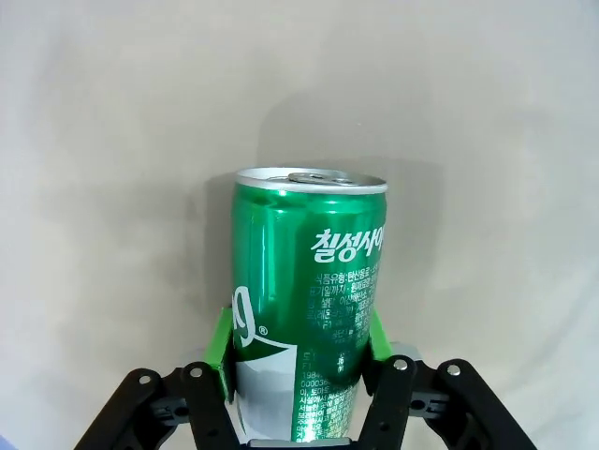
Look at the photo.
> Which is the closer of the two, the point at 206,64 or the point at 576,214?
point at 206,64
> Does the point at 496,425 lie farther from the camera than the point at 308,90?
no
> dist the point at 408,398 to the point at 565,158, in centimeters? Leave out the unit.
15.9
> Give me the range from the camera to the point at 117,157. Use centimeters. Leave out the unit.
12.5
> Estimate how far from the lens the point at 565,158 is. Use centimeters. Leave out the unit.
14.6
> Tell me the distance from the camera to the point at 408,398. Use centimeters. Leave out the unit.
8.5
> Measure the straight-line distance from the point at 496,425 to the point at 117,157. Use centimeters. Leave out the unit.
16.2
